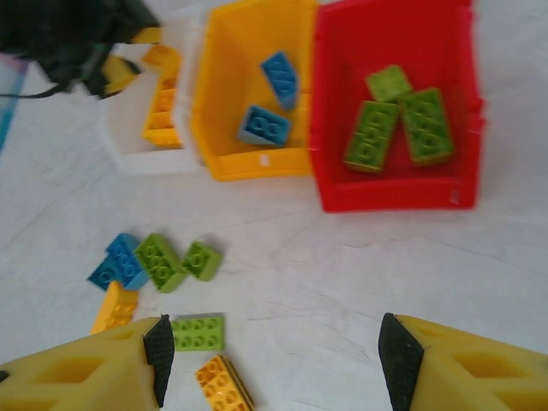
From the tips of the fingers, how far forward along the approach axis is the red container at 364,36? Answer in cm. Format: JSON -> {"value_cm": 28.3}
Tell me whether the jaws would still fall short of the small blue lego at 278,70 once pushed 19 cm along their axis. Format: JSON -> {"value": true}
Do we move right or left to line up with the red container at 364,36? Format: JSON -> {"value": "right"}
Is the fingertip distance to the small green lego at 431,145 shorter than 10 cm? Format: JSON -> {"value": false}
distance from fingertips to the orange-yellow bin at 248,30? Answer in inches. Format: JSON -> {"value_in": 14.0}
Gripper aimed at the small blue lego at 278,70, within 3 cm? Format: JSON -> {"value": false}
